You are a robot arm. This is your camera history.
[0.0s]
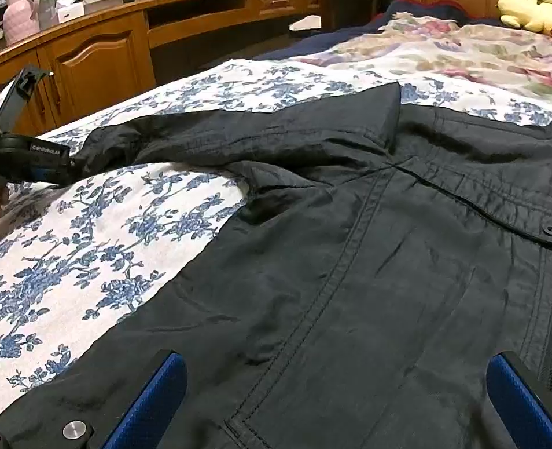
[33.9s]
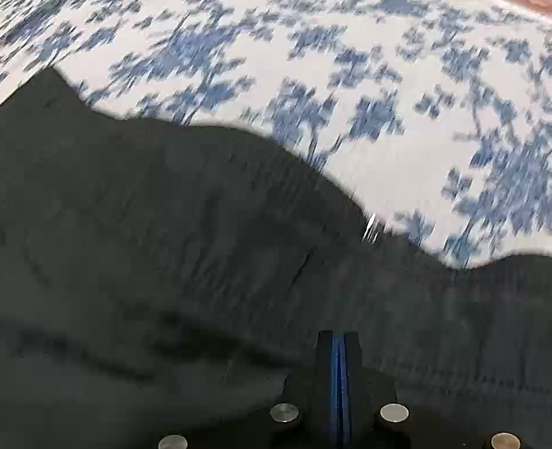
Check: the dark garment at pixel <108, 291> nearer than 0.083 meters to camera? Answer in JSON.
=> {"value": false}
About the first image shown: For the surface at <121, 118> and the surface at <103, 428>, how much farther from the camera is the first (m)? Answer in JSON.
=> {"value_m": 0.556}
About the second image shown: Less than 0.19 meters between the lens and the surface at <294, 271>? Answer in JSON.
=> {"value": true}
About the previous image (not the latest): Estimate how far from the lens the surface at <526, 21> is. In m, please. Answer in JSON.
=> {"value_m": 1.079}
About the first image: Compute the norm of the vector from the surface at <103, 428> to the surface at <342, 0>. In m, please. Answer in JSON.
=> {"value_m": 1.474}
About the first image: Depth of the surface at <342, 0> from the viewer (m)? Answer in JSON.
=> {"value_m": 1.208}
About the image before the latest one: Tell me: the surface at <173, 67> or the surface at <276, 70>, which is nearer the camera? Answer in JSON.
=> {"value": "surface at <276, 70>"}
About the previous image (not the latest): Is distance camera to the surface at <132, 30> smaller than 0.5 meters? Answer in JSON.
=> {"value": false}
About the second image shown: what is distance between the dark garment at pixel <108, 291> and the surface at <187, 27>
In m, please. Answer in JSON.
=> {"value_m": 0.192}
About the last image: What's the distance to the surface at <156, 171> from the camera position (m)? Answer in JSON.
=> {"value_m": 0.157}
